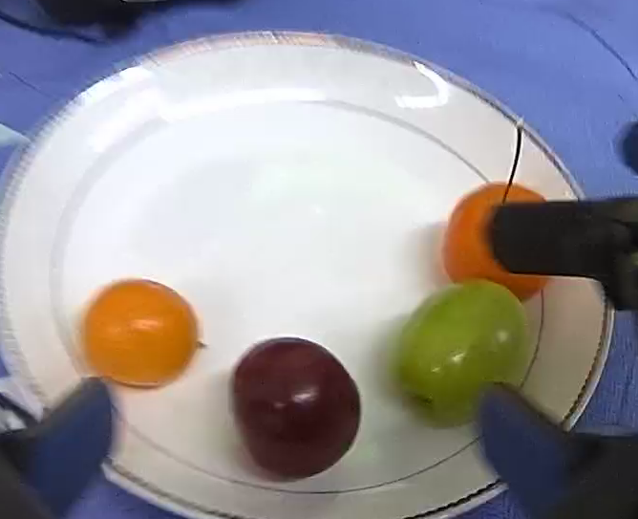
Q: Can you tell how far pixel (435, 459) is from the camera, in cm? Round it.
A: Looks like 19 cm.
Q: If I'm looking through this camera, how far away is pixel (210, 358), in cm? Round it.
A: Looks like 21 cm.
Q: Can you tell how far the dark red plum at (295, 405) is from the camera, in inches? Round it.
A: Roughly 7 in.
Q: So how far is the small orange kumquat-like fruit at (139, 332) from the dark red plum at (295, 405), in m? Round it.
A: About 0.05 m apart.
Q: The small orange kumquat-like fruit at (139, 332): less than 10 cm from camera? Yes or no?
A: No
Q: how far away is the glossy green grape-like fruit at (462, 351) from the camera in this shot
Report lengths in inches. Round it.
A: The glossy green grape-like fruit at (462, 351) sits about 7 in away.
